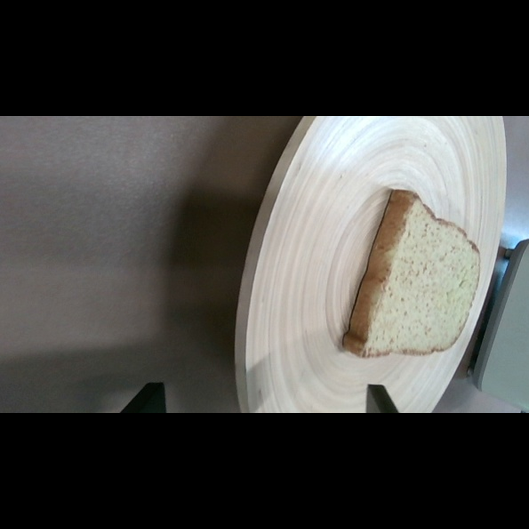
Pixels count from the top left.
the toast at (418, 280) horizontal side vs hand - right
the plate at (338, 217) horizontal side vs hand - right
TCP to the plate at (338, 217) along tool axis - 1.8 inches
